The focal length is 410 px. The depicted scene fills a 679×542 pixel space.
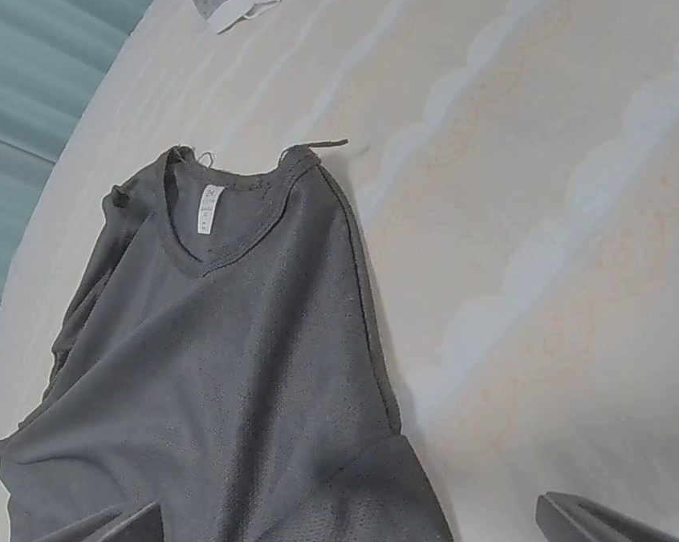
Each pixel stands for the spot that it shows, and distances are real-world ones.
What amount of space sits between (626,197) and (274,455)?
15.0 centimetres

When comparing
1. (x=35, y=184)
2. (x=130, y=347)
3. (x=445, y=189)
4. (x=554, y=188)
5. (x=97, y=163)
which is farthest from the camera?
(x=35, y=184)

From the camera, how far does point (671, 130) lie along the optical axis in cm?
9.6

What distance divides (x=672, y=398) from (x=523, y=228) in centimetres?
6.3

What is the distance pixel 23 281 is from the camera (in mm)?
899

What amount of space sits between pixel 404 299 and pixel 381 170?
0.059 m

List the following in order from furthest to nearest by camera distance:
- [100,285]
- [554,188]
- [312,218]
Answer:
[100,285], [312,218], [554,188]

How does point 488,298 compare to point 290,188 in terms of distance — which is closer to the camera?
point 488,298

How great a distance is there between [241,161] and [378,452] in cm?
19.6

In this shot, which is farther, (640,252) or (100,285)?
(100,285)

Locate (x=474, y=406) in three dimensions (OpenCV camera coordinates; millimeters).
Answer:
(39, 38, 112)

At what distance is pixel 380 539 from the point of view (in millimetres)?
96

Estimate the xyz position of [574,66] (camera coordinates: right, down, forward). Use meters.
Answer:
(0.079, -0.071, 0.123)

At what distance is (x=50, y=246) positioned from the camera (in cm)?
71.3

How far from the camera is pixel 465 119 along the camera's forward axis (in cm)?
14.8

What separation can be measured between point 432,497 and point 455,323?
0.052 m

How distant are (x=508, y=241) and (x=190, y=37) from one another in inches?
20.36

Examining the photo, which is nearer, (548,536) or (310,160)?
(548,536)

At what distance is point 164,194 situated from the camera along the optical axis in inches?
11.70

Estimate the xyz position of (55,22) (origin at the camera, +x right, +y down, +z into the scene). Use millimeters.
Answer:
(-1001, -898, 1182)

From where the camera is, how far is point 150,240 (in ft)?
0.968

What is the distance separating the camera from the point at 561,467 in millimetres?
91

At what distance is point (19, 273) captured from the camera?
1.016 m
